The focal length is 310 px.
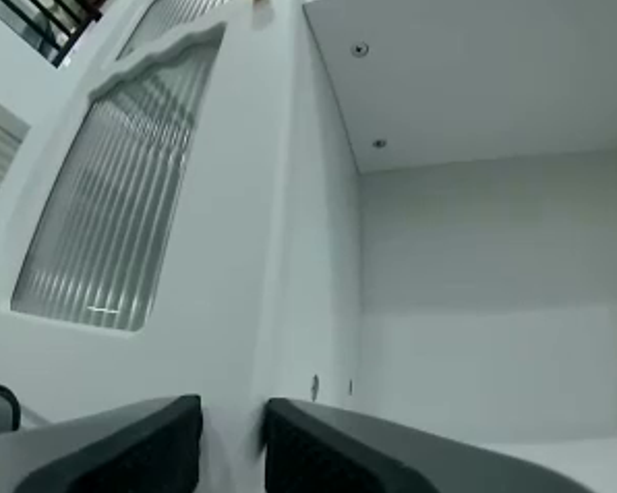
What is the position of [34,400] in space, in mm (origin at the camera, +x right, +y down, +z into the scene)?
(-150, 89, 122)

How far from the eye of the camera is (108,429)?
6.2cm

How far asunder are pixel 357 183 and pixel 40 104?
193.0cm

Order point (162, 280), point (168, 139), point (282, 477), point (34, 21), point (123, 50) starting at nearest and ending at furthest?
point (282, 477) → point (162, 280) → point (168, 139) → point (123, 50) → point (34, 21)

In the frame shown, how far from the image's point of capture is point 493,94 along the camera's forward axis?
0.968 ft

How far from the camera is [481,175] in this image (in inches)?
15.08

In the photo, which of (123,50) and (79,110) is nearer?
(79,110)

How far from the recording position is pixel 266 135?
0.151 m

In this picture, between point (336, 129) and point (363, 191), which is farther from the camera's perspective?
point (363, 191)

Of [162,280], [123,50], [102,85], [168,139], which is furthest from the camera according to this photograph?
[123,50]

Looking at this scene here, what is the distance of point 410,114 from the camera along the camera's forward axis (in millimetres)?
330

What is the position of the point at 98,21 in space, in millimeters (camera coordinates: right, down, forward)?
(-1551, -1803, 1778)

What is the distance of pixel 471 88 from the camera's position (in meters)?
0.291

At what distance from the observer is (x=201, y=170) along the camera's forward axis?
0.499 ft

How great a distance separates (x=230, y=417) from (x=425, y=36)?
1.018 ft

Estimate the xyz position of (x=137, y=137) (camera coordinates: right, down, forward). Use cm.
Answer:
(-12.9, -8.6, 21.1)

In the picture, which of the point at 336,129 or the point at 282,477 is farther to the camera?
the point at 336,129

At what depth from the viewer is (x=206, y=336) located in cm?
11.7

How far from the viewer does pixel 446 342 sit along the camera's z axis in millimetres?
321

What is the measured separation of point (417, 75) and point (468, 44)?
5.6 centimetres

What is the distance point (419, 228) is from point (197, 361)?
12.84 inches

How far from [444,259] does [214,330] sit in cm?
30.8

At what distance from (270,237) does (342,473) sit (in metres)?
0.088
